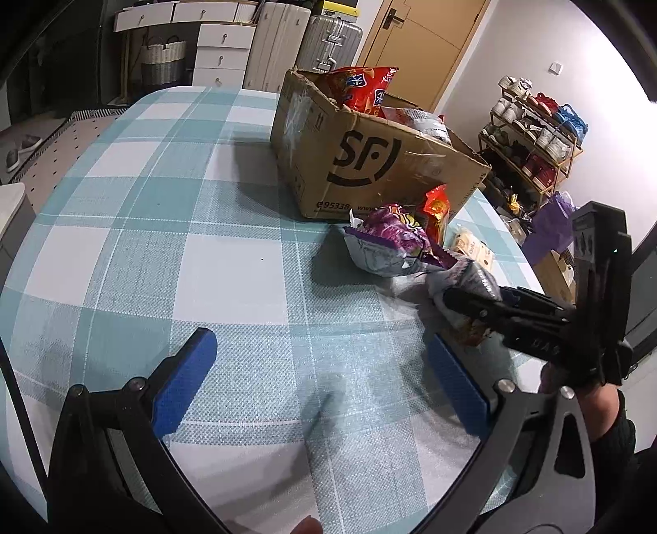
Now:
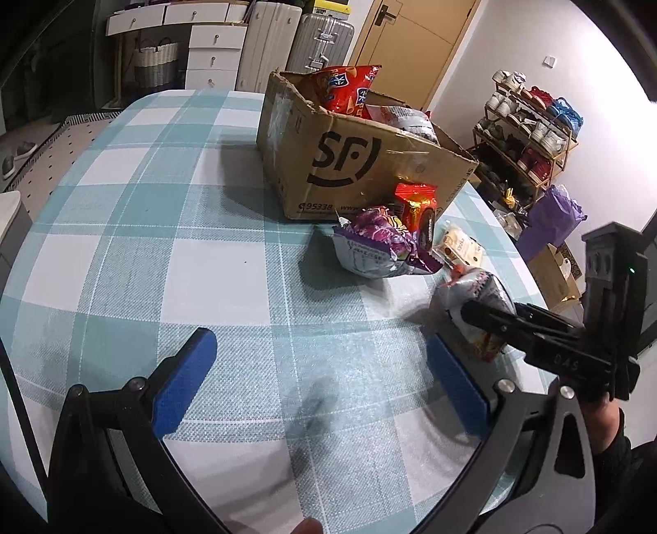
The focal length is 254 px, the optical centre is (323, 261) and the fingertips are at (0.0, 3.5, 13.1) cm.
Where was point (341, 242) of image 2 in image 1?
[351, 241]
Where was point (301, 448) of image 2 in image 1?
[320, 450]
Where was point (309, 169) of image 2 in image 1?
[329, 167]
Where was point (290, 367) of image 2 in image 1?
[308, 367]
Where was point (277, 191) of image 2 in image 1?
[293, 189]
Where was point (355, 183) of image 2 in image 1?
[373, 183]
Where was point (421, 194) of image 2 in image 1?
[436, 196]
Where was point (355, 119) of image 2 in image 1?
[377, 119]
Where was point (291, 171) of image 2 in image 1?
[309, 169]
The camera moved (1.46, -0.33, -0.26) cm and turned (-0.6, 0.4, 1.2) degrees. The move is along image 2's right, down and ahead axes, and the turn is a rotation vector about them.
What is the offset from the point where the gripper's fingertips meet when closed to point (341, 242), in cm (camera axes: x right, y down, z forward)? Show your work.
In image 1: (351, 241)
Lens distortion: small
Corrected for the turn = (351, 241) rotated by (0.6, -0.4, -1.2) degrees = (349, 238)
Shift in x = 349 - 341 = 8 px, too small to triangulate
Estimated depth ≈ 21.4 cm
Right of the camera = (x - centre x) * depth / focal length = (341 - 323) * 21.4 / 254 = 1.5 cm
Down from the camera = (y - centre y) * depth / focal length = (242 - 261) * 21.4 / 254 = -1.6 cm
From the fingertips = (right, down, depth) - fingertips = (1.5, -1.6, 21.4) - (0.0, 3.5, 13.1) = (1.5, -5.1, 8.3) cm
If I closed now, would that point be between the fingertips? no
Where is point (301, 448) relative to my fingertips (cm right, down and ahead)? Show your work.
In image 1: (320, 450)
Lens distortion: too large to triangulate
Estimated depth ≈ 14.1 cm
Right of the camera ≈ -1.5 cm
Down from the camera ≈ 13.1 cm
From the fingertips = (right, down, depth) - fingertips = (-1.5, 13.1, 14.1) - (0.0, 3.5, 13.1) = (-1.5, 9.6, 1.0) cm
If I closed now, would that point be between the fingertips? no
